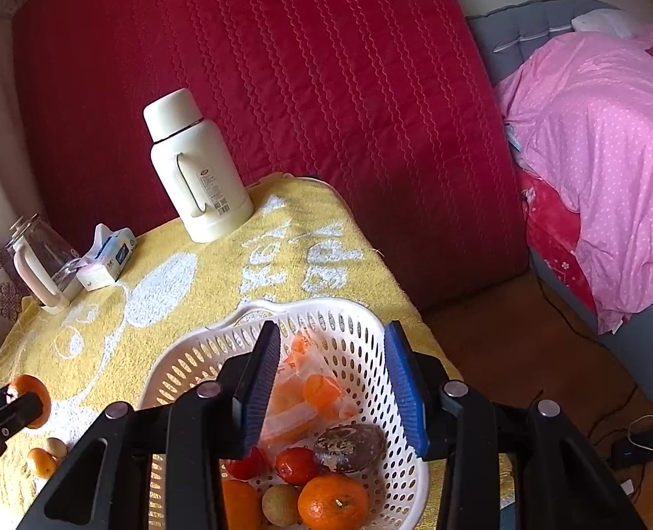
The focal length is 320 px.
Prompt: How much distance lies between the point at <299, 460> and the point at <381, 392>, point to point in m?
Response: 0.067

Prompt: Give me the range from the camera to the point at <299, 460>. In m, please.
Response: 0.169

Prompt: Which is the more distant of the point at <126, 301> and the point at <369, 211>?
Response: point at <369, 211>

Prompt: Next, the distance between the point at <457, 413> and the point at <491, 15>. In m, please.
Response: 1.564

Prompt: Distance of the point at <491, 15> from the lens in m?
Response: 0.920

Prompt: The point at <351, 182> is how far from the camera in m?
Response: 0.974

